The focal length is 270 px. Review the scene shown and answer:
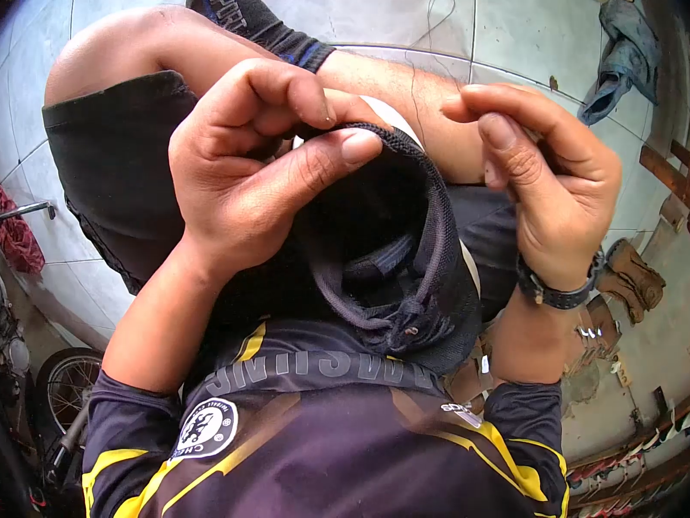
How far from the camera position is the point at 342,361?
0.217 metres

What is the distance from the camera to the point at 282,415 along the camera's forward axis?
5.71 inches

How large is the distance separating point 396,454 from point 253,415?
0.321ft

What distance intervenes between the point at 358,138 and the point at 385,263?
0.091 meters

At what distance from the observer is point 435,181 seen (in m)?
0.131

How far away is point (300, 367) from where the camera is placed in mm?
204

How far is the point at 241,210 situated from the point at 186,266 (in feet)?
0.225

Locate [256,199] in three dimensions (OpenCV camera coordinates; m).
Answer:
(-0.039, -0.026, 0.110)

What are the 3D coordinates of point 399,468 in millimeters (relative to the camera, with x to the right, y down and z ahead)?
(35, 137, 131)

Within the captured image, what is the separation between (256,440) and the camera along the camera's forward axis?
126 millimetres

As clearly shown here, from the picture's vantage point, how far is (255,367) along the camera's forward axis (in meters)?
0.204

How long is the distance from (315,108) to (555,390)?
1.174ft

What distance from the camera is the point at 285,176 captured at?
0.110 m

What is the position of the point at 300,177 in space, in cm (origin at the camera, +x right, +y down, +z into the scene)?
(-1.9, -3.5, 11.0)

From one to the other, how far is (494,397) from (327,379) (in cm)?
21.6

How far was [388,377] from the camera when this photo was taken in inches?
8.68

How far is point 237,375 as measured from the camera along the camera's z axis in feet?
0.669
